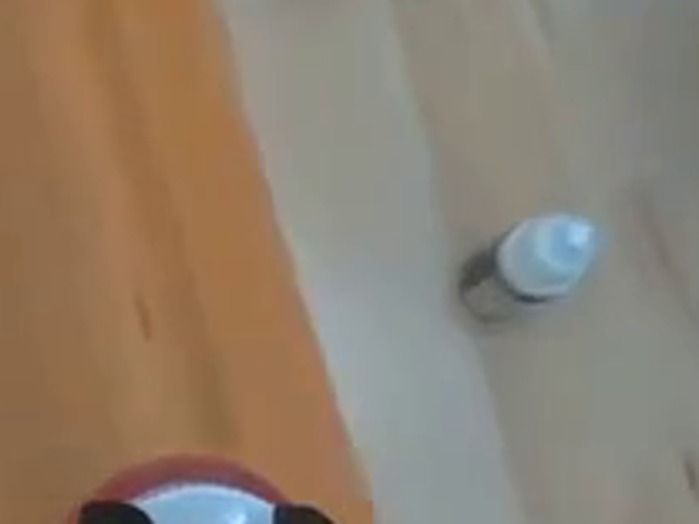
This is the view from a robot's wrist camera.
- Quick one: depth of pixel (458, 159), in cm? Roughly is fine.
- Approx. 30 centimeters
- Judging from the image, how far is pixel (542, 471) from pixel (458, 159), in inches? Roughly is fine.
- Approx. 3 inches
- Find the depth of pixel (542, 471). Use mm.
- Approx. 287 millimeters
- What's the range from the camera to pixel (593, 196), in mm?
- Approx. 308 millimeters
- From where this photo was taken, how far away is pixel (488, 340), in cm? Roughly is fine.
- Approx. 29 centimeters
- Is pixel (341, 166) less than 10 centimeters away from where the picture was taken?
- No
